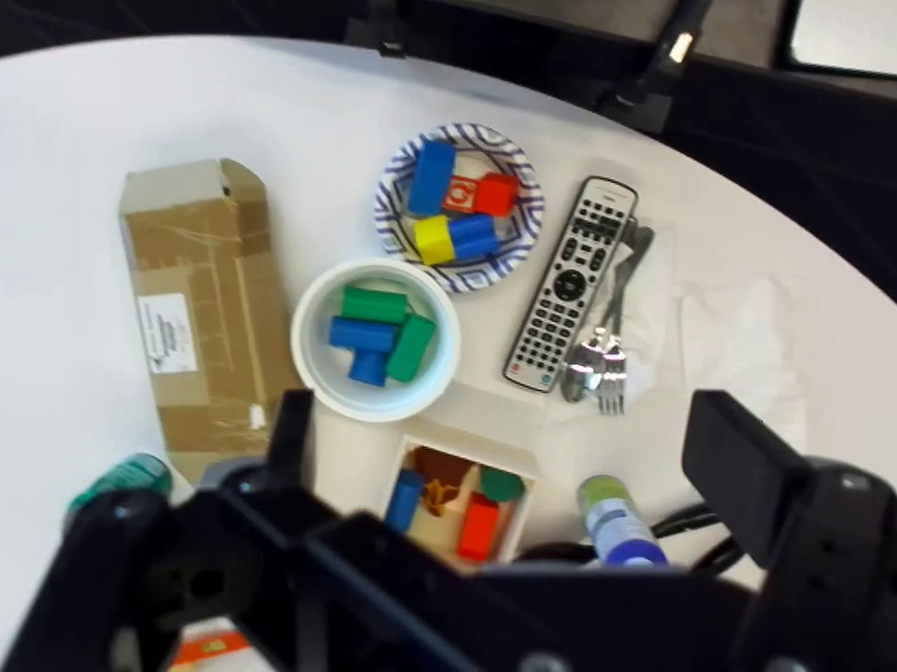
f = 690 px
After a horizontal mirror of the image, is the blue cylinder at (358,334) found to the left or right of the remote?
right
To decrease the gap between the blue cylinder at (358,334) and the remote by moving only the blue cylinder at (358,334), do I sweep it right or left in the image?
right
